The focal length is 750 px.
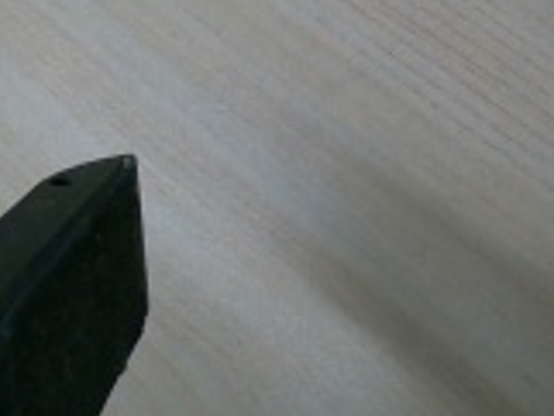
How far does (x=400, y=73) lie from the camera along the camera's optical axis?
0.417 ft

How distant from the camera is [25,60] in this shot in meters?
0.154

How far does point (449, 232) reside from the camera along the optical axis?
125 mm

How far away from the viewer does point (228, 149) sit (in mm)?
139

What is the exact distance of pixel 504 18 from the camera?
12.1 centimetres

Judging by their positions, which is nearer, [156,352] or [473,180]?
[473,180]

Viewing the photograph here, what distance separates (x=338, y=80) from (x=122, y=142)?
0.044 m

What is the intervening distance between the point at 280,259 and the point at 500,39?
5.4 centimetres

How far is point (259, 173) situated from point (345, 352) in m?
0.035

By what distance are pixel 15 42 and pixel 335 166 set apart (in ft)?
0.237

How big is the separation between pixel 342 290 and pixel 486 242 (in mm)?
27

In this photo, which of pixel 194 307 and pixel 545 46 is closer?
pixel 545 46

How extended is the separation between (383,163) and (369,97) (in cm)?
1.2

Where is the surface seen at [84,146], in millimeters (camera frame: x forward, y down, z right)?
(150, -12, -37)

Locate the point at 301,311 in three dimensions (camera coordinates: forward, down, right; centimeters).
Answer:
(13.4, 1.8, 0.5)

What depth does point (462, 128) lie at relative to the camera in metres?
0.124

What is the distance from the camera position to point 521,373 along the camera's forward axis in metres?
0.121

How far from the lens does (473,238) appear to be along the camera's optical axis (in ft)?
0.404

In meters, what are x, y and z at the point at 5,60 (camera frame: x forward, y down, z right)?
(0.156, -0.030, -0.055)

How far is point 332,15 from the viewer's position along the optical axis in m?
0.131
